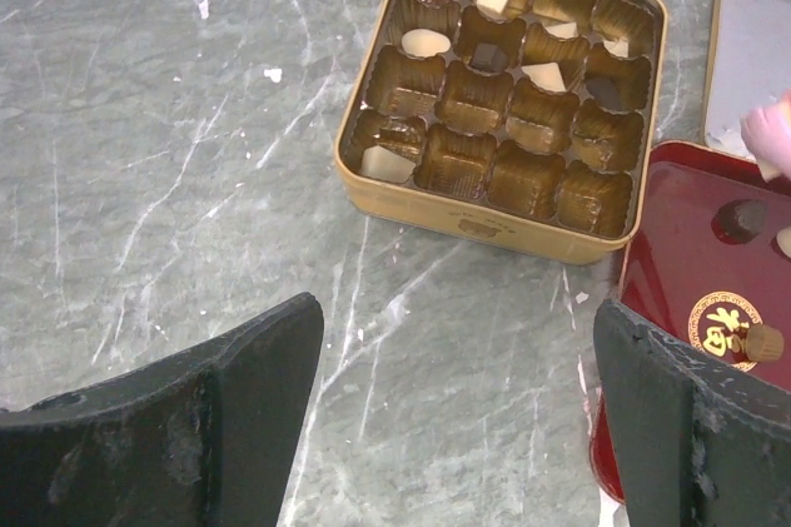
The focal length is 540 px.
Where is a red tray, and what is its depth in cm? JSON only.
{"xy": [702, 284], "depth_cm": 37.0}
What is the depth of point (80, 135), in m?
0.345
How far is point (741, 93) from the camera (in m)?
0.417
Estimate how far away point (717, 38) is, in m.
0.420
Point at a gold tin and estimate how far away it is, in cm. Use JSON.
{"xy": [525, 182], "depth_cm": 35.2}
